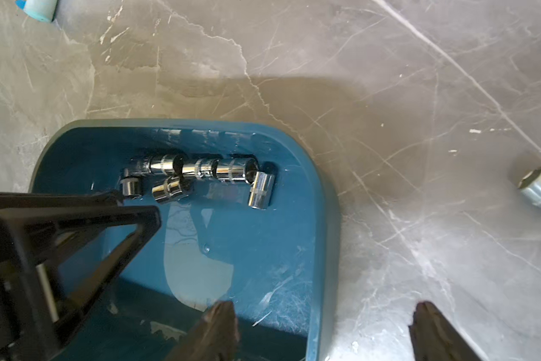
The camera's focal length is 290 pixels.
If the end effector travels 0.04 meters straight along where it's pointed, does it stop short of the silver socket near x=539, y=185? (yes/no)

Yes.

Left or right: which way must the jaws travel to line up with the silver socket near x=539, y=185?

Right.

